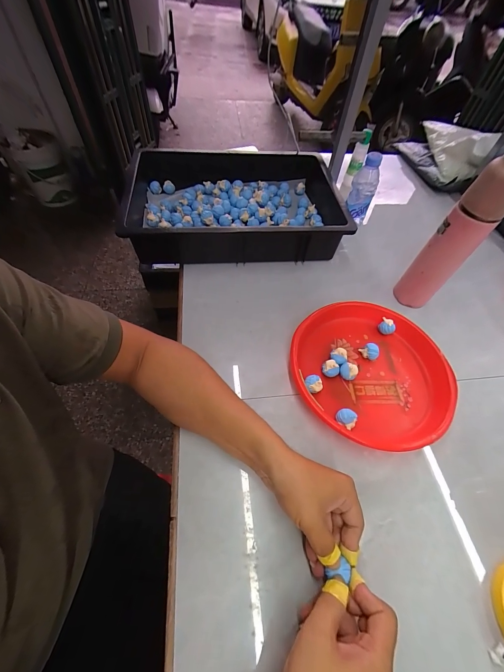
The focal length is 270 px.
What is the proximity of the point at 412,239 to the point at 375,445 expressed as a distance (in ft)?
2.12

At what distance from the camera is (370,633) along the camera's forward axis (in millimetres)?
243

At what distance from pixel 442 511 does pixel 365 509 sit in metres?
0.10

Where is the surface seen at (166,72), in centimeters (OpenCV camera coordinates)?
(-54.5, -168.4, 174.2)

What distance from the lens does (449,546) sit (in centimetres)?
33.4

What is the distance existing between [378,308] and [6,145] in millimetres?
1981

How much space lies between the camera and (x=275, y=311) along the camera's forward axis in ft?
1.74

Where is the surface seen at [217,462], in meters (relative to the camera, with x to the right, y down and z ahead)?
(-0.046, 0.168, 0.361)

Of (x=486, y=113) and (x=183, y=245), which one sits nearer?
(x=183, y=245)

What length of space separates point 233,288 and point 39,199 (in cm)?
184.9

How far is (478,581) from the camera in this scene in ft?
1.04

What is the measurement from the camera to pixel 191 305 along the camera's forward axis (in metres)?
0.52

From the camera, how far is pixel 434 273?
479 millimetres

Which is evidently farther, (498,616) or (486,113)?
(486,113)

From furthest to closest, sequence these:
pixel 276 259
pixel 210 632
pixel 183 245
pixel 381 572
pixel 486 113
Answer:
1. pixel 486 113
2. pixel 276 259
3. pixel 183 245
4. pixel 381 572
5. pixel 210 632

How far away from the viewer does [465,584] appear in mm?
314

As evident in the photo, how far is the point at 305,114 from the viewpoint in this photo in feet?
7.42

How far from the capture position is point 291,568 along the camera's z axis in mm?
313

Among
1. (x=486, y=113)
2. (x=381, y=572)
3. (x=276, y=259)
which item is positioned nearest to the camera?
(x=381, y=572)

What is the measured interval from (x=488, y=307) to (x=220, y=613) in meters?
0.66

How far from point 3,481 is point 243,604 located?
272 mm

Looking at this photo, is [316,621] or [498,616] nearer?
[316,621]

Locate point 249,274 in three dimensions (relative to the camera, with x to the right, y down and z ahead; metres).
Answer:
(-0.006, -0.130, 0.577)
